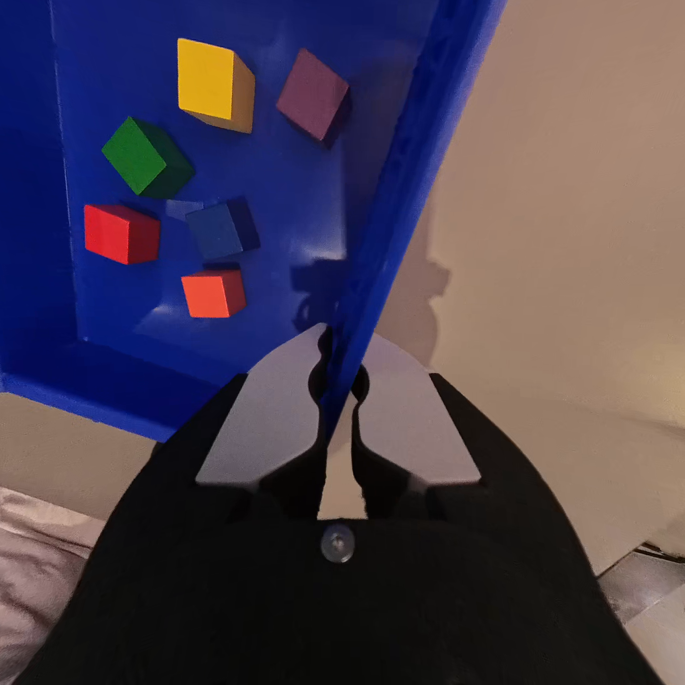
Of the point at (594, 135) and the point at (17, 365), which one is farther from the camera? -> the point at (17, 365)
Which of the point at (63, 434) and the point at (157, 313) is at the greater distance from the camera? -> the point at (63, 434)
The point at (37, 233): more than 400 millimeters from the lens or not? Write 1 for yes and 0 for no. -> 0
